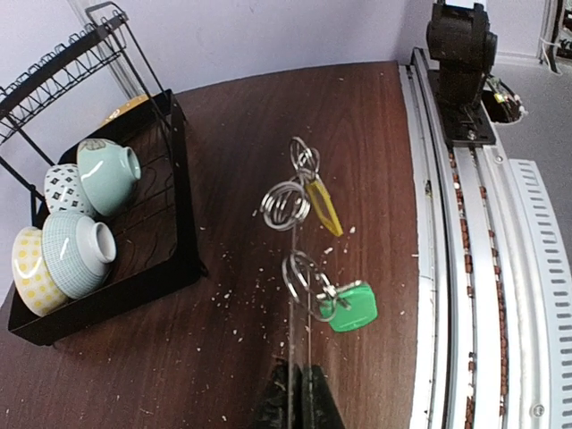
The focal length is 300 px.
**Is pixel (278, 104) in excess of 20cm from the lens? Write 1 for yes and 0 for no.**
1

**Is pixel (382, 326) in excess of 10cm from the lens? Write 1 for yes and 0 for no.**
1

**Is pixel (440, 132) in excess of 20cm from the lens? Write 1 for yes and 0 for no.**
1

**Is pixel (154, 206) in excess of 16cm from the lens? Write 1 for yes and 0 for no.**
1

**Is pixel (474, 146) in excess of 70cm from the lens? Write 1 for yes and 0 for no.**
0

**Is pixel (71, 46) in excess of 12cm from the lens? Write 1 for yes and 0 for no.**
1

